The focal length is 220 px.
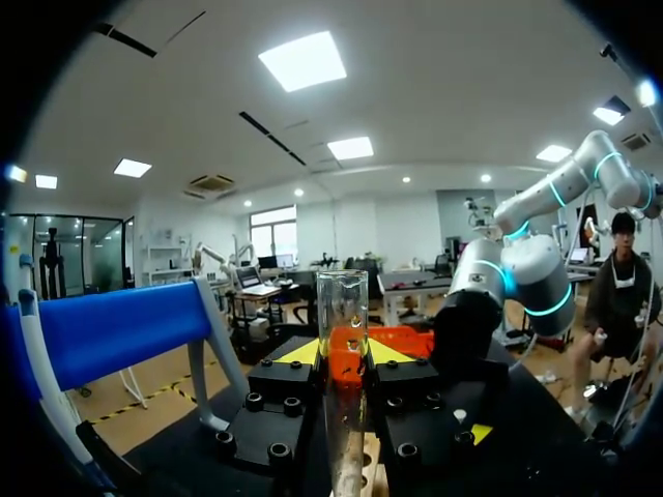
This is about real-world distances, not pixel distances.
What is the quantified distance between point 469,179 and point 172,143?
5474 mm

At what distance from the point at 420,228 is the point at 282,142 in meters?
3.75

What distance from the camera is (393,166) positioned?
3584 mm

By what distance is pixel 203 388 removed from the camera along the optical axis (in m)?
0.25

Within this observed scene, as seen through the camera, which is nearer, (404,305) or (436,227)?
(404,305)

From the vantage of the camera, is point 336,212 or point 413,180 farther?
point 336,212

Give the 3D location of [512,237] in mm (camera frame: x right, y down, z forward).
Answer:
(526, -68, 534)

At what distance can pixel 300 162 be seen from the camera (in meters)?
3.33

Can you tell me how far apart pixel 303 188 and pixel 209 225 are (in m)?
2.61

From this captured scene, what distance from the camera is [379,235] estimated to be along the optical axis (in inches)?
206.88

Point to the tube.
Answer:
(343, 341)

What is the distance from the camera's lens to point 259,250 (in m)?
5.95

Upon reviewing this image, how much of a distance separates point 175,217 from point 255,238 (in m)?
2.53

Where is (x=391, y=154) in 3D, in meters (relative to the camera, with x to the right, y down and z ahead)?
(0.793, -1.726, 3.278)

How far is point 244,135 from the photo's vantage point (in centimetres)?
223.6

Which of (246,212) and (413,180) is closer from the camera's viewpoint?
(413,180)

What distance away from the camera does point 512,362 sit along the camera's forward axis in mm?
381

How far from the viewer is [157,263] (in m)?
3.27
